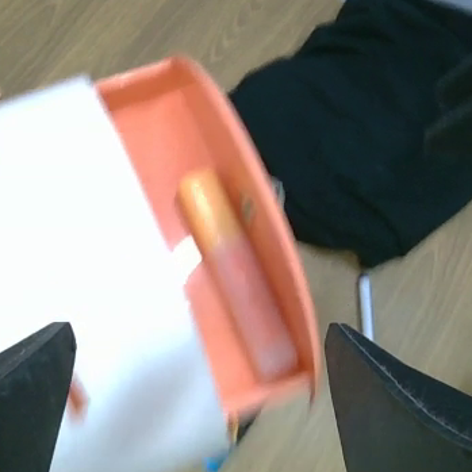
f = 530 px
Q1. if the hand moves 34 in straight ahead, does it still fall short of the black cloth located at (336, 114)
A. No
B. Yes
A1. A.

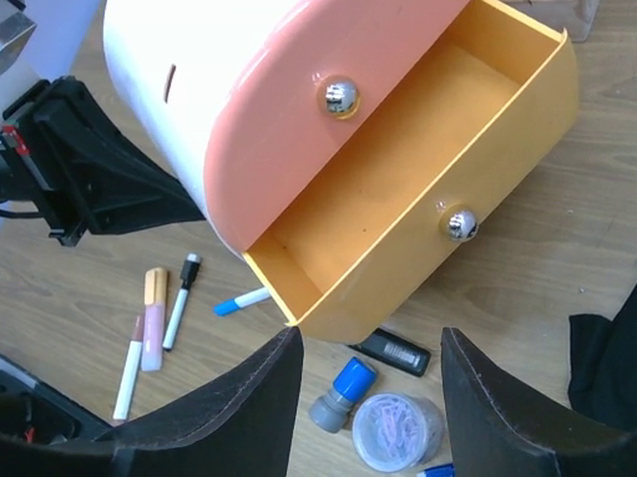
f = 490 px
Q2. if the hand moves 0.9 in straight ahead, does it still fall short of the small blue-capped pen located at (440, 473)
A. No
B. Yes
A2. B.

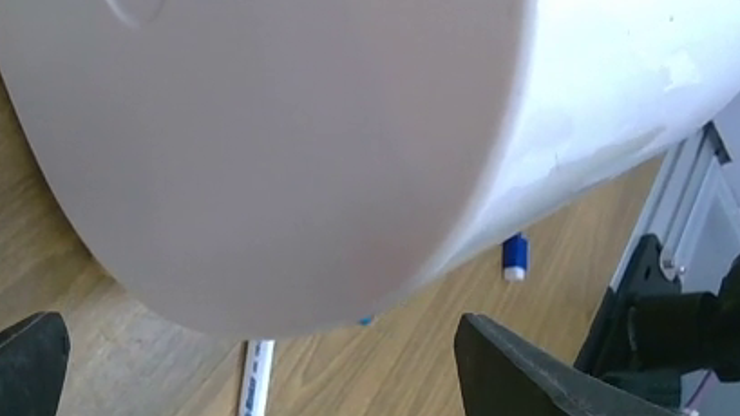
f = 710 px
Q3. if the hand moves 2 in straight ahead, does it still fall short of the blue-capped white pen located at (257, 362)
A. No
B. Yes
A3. B.

